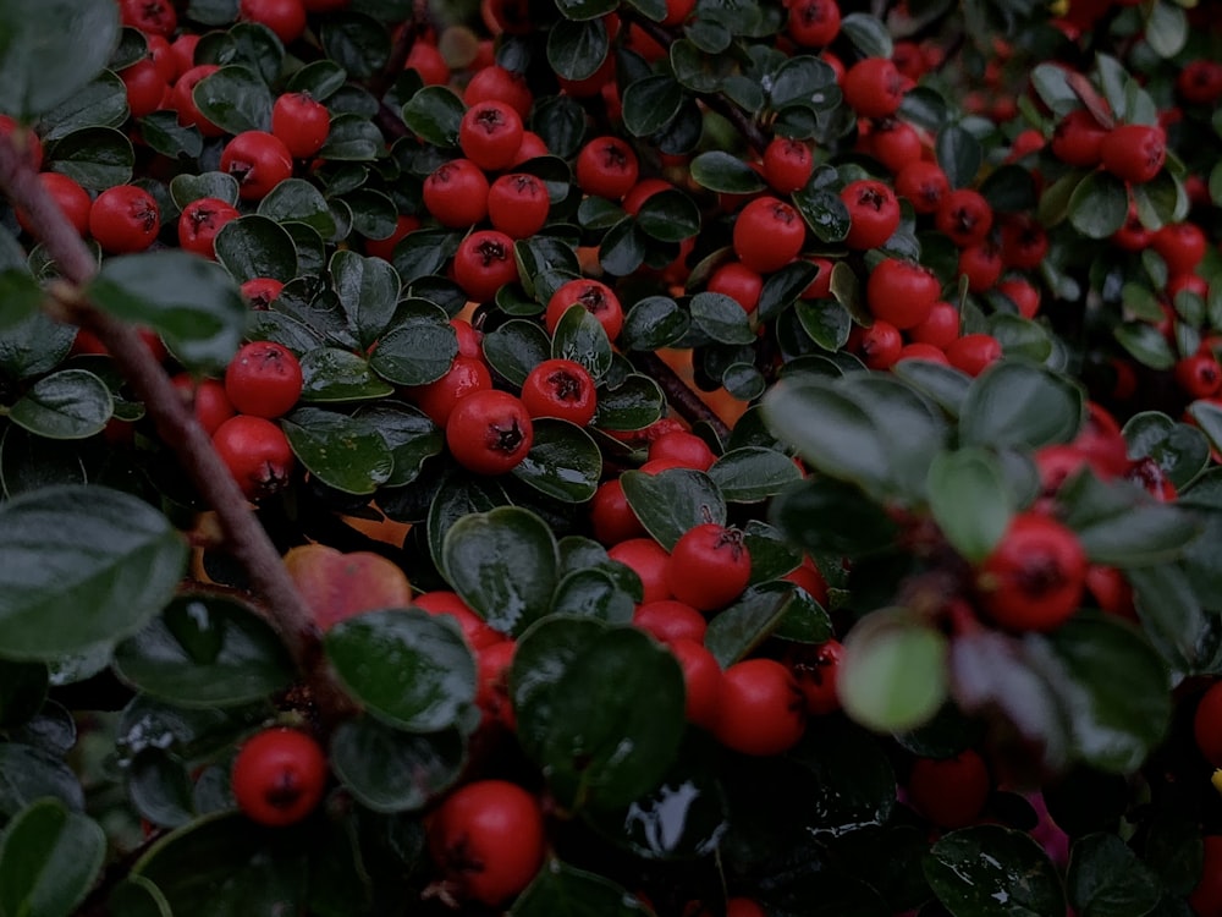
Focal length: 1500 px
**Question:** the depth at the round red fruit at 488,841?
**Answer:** Somewhere near 86 millimeters.

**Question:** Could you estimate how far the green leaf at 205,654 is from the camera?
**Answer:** Its depth is about 90 millimeters.

